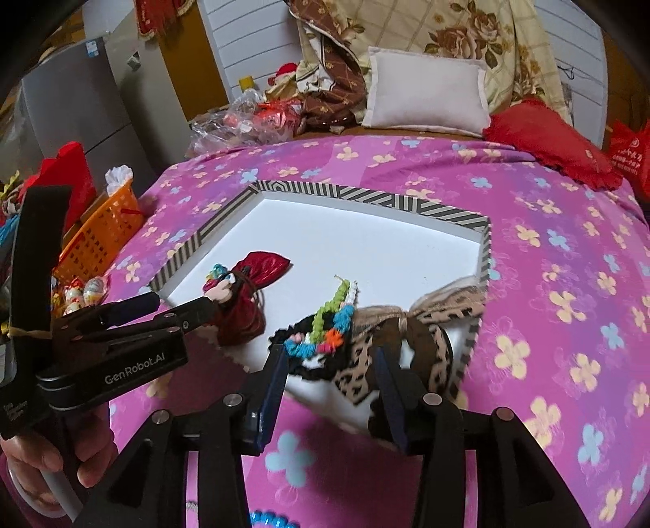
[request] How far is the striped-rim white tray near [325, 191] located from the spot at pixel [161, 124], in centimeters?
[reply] about 156.9 cm
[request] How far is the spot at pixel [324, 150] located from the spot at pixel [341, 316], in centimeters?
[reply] about 44.3 cm
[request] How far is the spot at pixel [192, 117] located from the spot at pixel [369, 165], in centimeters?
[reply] about 125.4 cm
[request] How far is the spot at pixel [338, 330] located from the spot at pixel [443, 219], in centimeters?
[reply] about 17.2 cm
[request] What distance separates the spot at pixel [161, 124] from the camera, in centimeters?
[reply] about 105.7 cm
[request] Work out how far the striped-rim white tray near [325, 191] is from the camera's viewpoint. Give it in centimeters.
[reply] about 30.5 cm
